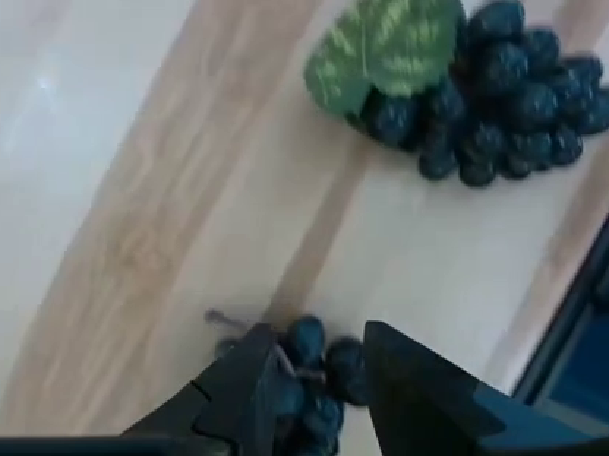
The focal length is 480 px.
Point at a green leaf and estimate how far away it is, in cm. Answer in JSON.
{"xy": [385, 50], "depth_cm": 16.5}
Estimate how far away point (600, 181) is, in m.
0.248
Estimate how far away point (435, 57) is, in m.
0.163
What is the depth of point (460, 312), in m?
0.241
